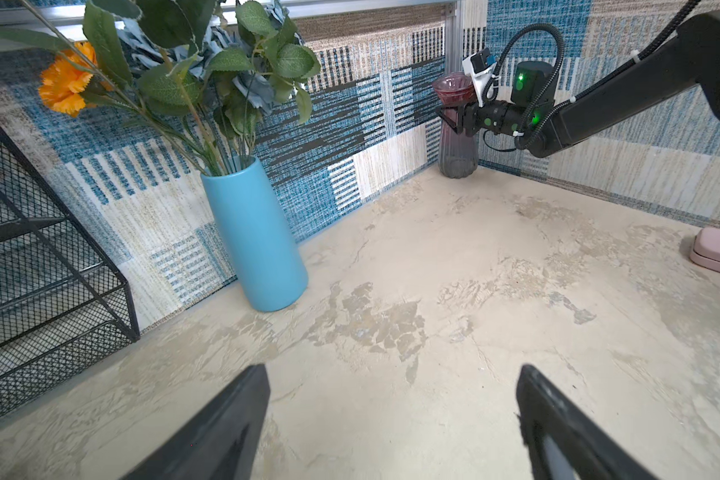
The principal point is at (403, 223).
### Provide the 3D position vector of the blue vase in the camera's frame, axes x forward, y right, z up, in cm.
[36.7, -18.1, 0.4]

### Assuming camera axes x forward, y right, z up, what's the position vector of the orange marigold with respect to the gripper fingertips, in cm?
[18.2, -31.5, 17.6]

